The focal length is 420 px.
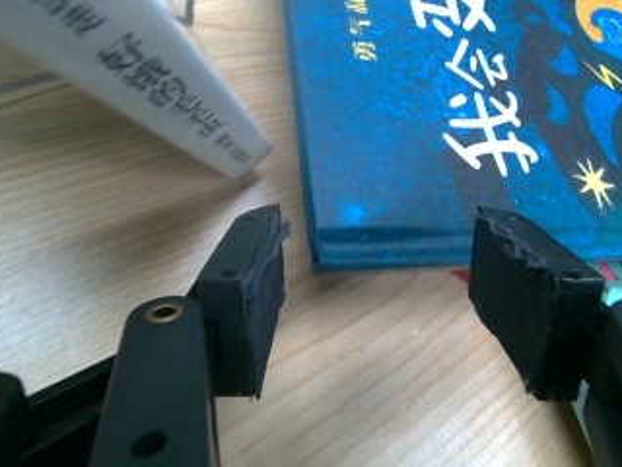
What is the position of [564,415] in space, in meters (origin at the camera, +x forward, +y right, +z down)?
(0.139, 0.087, 0.063)

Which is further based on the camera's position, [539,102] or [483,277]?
[539,102]

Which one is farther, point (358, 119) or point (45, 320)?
point (358, 119)

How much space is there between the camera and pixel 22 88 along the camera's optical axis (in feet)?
0.413

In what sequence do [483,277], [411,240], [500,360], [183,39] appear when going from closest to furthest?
1. [183,39]
2. [483,277]
3. [411,240]
4. [500,360]

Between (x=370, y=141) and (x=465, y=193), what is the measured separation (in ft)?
0.110

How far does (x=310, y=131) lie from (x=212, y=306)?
0.227ft

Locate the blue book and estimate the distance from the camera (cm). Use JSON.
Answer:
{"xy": [467, 96], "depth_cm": 15.1}

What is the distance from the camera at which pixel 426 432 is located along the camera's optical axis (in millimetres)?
125

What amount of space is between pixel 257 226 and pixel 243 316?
0.024m

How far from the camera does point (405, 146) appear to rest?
0.427ft

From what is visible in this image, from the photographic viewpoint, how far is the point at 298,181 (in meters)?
0.140

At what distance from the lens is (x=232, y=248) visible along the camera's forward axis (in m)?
0.083

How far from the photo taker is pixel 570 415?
140 mm

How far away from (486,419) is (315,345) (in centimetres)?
6.1

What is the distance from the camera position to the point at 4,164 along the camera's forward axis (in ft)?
0.388

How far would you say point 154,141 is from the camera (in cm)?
13.2

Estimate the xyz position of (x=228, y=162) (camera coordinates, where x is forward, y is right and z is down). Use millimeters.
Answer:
(114, -22, -19)
